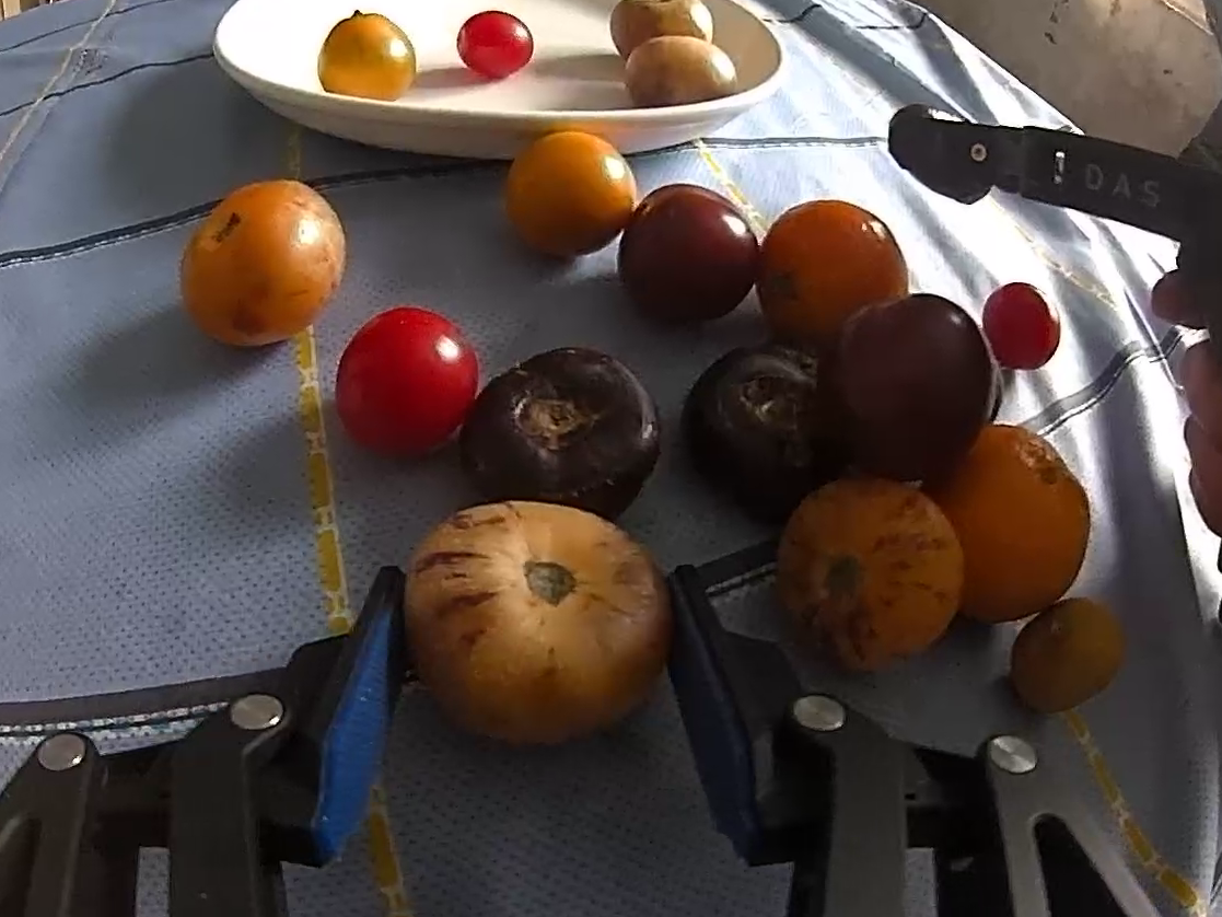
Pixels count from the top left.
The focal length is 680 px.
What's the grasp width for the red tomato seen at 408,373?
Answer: approximately 3.0 centimetres
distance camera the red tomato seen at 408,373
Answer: approximately 14.0 centimetres
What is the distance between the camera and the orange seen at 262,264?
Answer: approximately 14.8 centimetres
